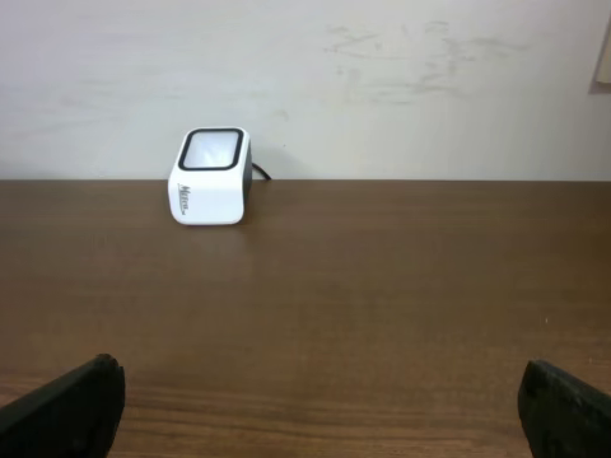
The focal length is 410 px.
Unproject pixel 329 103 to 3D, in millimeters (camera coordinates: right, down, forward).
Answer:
(33, -174, 571)

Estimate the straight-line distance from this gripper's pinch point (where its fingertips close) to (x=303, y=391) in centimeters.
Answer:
21.7

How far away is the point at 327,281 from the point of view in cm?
40.5

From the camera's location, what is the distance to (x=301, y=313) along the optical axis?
36.8 centimetres

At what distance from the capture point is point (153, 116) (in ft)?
1.979

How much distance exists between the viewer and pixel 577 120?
0.549 meters

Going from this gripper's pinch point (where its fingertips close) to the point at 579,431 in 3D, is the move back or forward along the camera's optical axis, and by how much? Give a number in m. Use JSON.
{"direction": "back", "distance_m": 0.023}

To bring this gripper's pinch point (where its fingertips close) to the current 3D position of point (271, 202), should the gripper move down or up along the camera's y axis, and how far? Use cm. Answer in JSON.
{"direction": "up", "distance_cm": 7.0}

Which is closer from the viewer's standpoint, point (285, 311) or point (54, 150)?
point (285, 311)

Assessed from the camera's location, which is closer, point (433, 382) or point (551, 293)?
point (433, 382)

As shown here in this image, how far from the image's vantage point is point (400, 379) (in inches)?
11.83

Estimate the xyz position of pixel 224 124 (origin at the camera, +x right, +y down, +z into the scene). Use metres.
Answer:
(-0.116, -0.151, 0.599)

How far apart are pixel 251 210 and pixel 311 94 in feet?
0.591

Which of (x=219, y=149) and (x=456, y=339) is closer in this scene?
(x=456, y=339)

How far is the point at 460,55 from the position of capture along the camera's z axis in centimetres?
52.4

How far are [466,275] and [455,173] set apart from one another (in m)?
0.246

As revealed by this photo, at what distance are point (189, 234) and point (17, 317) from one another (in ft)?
0.607

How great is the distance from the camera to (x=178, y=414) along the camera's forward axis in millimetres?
284

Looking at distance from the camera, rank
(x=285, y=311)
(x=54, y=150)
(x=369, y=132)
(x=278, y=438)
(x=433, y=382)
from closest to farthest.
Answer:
(x=278, y=438), (x=433, y=382), (x=285, y=311), (x=369, y=132), (x=54, y=150)

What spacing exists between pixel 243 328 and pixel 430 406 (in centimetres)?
16.1

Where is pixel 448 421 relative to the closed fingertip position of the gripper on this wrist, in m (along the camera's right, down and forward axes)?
(0.092, 0.093, 0.174)

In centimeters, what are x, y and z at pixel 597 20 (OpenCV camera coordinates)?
(35.8, -25.5, 48.8)

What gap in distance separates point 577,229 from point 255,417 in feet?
1.387

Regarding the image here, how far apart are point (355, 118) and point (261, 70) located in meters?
0.144

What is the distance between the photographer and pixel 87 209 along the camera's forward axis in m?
0.568

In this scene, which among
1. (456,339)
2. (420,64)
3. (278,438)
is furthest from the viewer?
(420,64)

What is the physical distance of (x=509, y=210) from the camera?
20.44 inches
